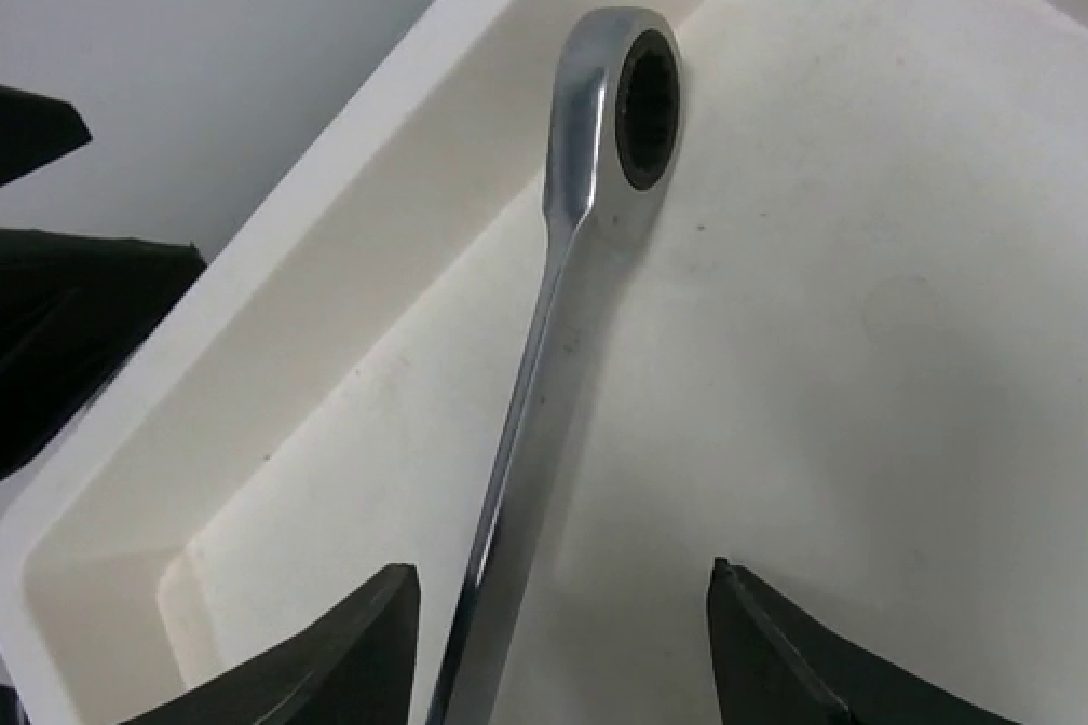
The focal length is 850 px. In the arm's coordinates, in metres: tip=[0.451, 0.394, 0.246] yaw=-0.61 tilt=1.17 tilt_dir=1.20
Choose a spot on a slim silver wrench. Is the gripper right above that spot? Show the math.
Slim silver wrench: pixel (609, 147)
Spot straight below the gripper: (611, 598)
Offset right in the picture: about 0.014 m
Offset up in the picture: about 0.077 m
Picture right, in the arm's axes = (cos(yaw), sin(yaw)) = (cos(-0.61), sin(-0.61)) = (0.820, -0.573)
Picture up, in the arm's axes = (-sin(yaw), cos(yaw)) = (0.573, 0.820)
Move = offset right * picture right + offset up * picture up = 0.014 * (0.820, -0.573) + 0.077 * (0.573, 0.820) = (0.056, 0.055) m
Target = tip + move = (0.451, 0.394) + (0.056, 0.055) = (0.507, 0.449) m
Length of the move = sqrt(0.056^2 + 0.055^2) = 0.078 m
Lined up (within 0.02 m)? 0.078 >= 0.02, so no
